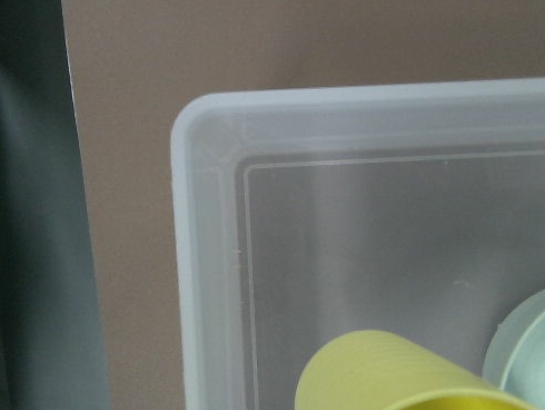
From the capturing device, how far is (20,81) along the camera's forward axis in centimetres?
107.9

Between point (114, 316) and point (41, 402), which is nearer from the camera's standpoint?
point (114, 316)

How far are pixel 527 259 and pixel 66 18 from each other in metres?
0.265

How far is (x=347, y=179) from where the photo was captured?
0.262 metres

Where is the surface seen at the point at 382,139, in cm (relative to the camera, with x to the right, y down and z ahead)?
(5.5, -3.3, 25.9)

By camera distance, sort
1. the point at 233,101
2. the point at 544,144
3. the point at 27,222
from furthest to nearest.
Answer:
1. the point at 27,222
2. the point at 544,144
3. the point at 233,101

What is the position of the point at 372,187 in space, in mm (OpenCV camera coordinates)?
(50, -9, 262)

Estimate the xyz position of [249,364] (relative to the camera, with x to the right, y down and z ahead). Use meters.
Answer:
(-0.012, 0.082, 0.264)

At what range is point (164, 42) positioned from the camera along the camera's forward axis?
0.863 ft

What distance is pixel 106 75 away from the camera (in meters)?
0.264

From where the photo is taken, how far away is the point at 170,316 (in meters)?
0.267

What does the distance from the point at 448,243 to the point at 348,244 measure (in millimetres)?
50

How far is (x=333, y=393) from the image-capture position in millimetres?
175

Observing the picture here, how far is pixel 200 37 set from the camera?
0.263 metres

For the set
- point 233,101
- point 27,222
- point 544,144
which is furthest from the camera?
point 27,222

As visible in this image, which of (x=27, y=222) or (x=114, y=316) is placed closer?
(x=114, y=316)

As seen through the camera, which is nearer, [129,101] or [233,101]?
[233,101]

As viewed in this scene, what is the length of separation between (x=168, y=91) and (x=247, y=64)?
0.043 metres

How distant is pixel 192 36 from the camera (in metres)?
0.263

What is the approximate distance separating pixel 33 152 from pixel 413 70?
100.2 cm

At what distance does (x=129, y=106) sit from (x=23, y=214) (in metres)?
0.943

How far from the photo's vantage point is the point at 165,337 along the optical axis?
0.268 m

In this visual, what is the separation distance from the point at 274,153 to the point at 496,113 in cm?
10.7
